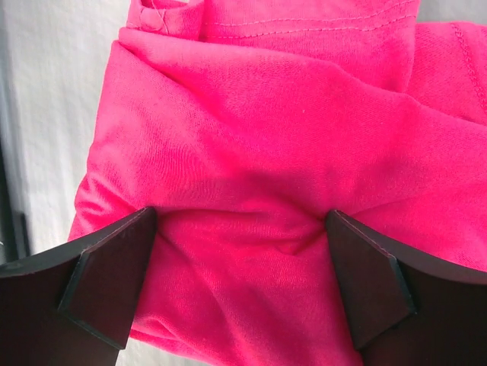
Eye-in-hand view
Does the direction the gripper faces take it within 2 cm of the cloth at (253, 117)?
a) No b) Yes
-> a
Along the approach axis only, how far from the fingertips to the cloth, in centimetres?
-> 2.0 cm
